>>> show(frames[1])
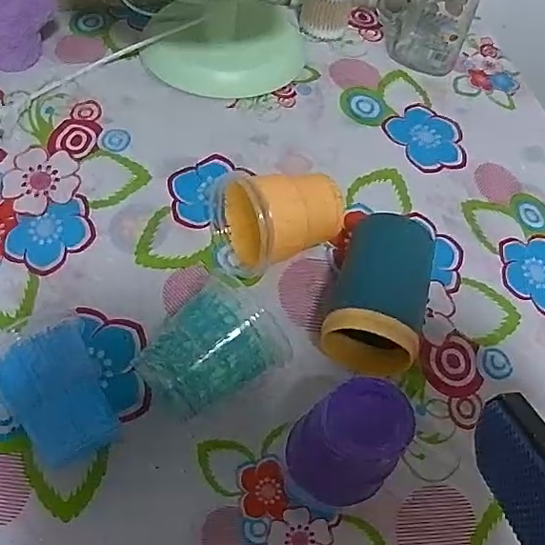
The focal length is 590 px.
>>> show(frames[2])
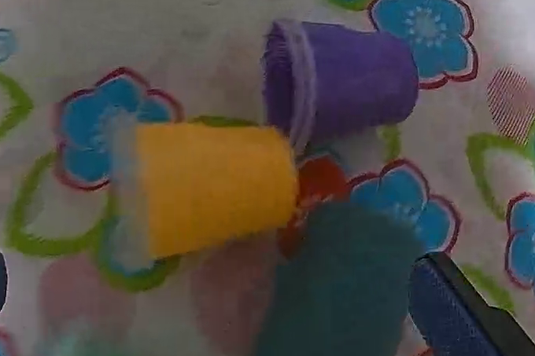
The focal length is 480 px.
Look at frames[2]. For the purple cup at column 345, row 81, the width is 58 millimetres.
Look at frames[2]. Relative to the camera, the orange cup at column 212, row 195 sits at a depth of 207 millimetres.
